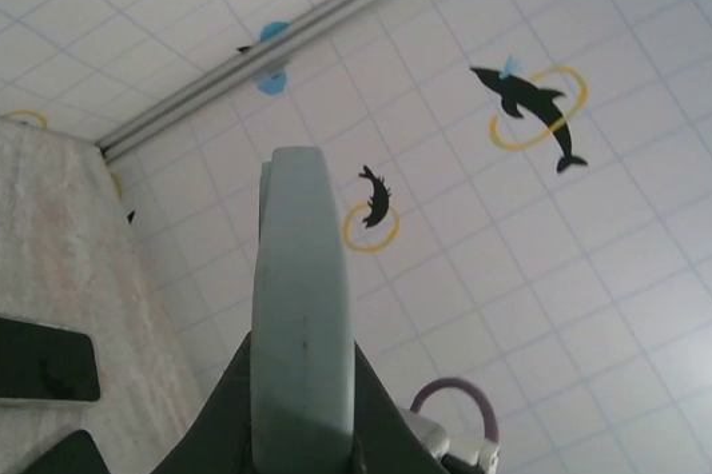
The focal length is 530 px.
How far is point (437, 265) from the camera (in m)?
0.696
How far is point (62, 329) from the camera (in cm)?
49.6
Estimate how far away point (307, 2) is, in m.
0.717
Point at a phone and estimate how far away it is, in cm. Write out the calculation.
Location: (6, 361)
Endpoints: (22, 321), (22, 403)
Span in pixels = 403 − 321 = 82 px
Real span ≈ 7.0 cm
Distance = focal length × real span / span in pixels = 530 × 7.0 / 82 = 45.2 cm
